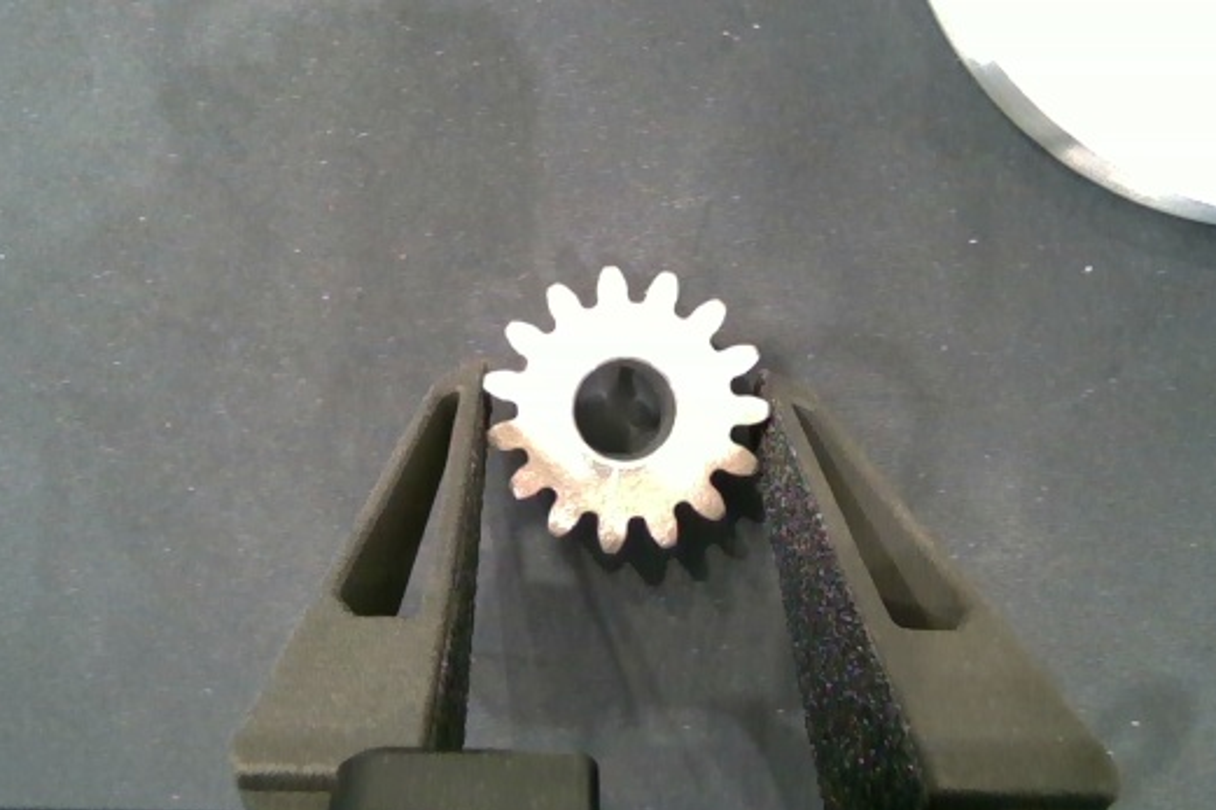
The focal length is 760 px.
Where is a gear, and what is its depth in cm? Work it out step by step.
Pixel: (626, 482)
Edges: (609, 267), (640, 517)
Size in the image = √((640 - 609)² + (517 - 267)²) = 252 px
True size ≈ 3.8 cm
Distance from the camera = focal length × true size / size in the image = 760 × 3.8 / 252 = 11.5 cm
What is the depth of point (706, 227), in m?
0.14
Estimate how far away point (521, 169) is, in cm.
13.5
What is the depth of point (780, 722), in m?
0.14
